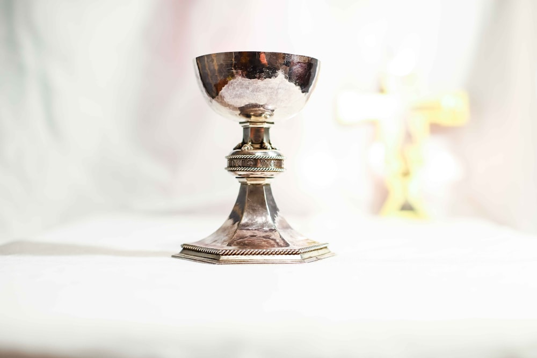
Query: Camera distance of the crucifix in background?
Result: roughly 1343 millimeters
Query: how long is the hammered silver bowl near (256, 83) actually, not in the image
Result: roughly 100 millimeters
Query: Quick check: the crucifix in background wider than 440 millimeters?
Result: no
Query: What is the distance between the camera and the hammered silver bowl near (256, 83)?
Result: roughly 753 millimeters
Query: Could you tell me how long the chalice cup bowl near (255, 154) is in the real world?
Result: roughly 185 millimeters
